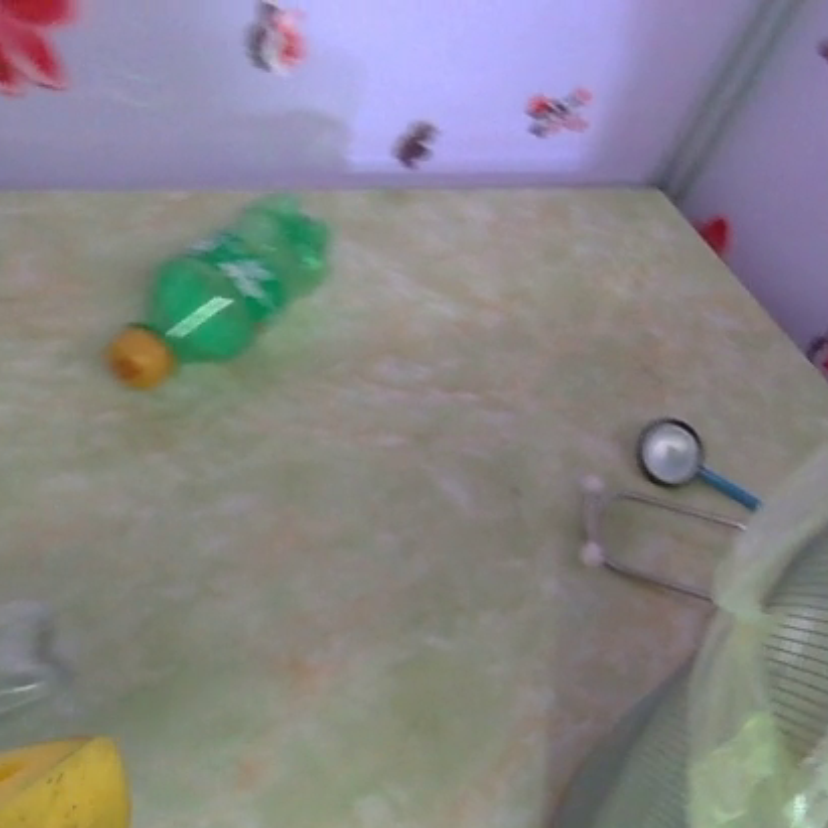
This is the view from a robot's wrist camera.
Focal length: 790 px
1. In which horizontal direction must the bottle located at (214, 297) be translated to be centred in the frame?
right
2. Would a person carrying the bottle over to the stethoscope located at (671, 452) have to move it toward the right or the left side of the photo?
right
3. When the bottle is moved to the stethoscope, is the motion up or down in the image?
down
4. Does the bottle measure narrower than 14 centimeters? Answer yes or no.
yes
